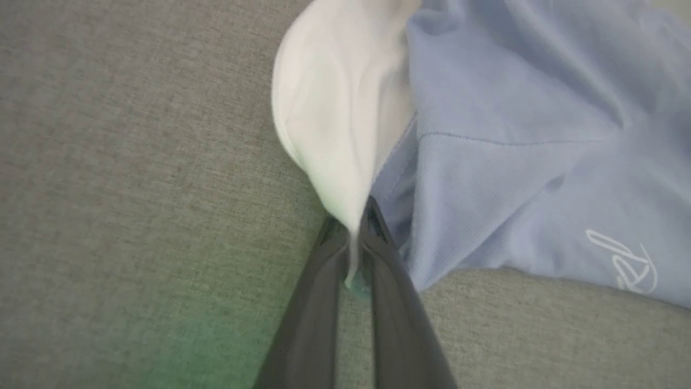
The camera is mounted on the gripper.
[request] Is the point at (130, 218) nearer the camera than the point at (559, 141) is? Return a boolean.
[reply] True
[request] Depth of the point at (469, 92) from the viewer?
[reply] Roughly 118 mm
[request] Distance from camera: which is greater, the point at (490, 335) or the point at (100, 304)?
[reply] The point at (490, 335)
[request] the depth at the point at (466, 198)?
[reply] Roughly 105 mm
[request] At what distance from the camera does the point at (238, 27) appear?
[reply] Roughly 116 mm
